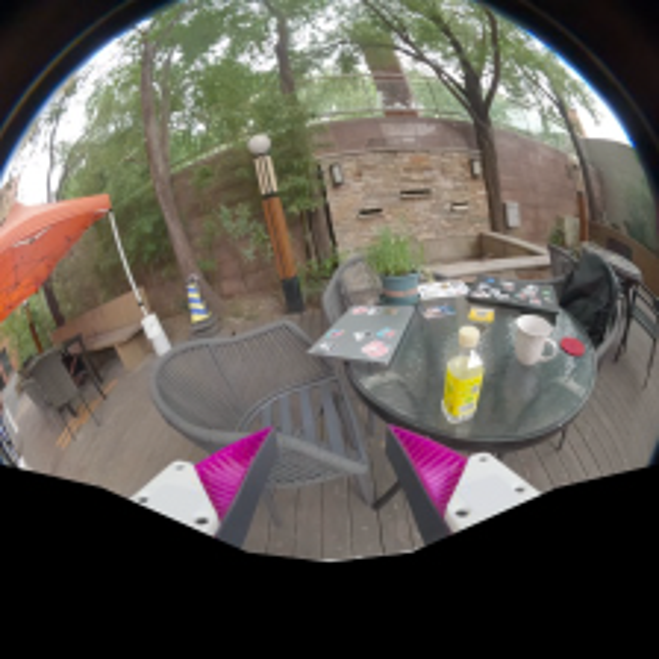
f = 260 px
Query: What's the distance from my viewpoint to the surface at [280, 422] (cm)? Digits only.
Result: 86.1
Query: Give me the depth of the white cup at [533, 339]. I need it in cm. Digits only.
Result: 40.5
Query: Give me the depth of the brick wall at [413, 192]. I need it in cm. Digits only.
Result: 302.5
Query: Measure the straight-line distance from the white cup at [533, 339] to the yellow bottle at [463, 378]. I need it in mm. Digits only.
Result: 240
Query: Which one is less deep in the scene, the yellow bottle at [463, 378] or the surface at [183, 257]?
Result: yellow bottle at [463, 378]
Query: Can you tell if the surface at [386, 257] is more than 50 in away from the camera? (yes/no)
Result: No
